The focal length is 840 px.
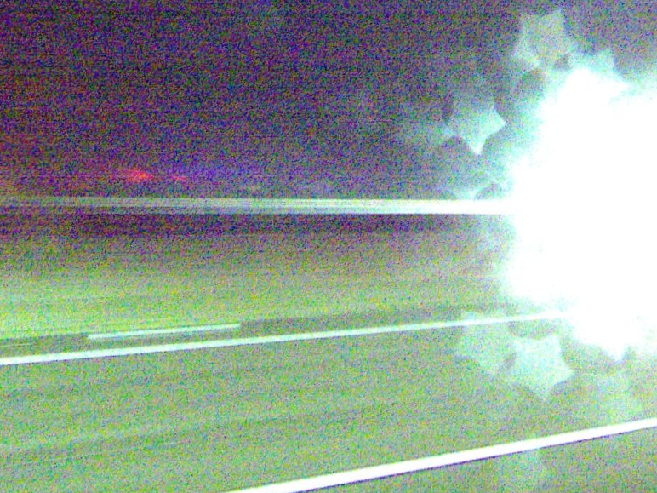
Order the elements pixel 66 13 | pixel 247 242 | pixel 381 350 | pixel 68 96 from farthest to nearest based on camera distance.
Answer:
pixel 68 96 → pixel 66 13 → pixel 247 242 → pixel 381 350

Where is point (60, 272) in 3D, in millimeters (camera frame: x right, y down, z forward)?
(-2699, 246, 9010)

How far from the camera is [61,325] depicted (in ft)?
29.0

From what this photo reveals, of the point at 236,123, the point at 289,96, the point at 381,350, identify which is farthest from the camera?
the point at 289,96

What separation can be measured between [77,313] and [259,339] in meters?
1.91

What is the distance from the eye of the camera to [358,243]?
407 inches

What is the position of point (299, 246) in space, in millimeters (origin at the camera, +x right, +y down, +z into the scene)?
(-324, -3, 10045)

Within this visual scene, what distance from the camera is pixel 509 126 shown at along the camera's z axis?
4979 centimetres

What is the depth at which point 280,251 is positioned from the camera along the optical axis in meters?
9.93

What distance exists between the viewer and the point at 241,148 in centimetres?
3768

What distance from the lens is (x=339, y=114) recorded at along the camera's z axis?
44.2m

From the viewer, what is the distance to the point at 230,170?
38.5 meters

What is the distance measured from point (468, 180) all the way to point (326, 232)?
37.0 metres

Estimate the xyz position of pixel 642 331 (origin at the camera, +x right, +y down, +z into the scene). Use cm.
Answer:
(320, 84, 831)

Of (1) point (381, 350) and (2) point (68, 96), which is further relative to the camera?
(2) point (68, 96)

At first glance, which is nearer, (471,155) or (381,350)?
(381,350)

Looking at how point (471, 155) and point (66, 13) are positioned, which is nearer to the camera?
point (66, 13)

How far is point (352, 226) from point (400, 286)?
3.10 feet

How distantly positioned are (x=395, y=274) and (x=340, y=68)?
34.5m

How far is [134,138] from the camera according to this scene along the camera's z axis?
39158mm

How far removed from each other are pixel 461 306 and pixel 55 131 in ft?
92.2

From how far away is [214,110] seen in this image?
37396 millimetres

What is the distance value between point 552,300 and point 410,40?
32.7 meters
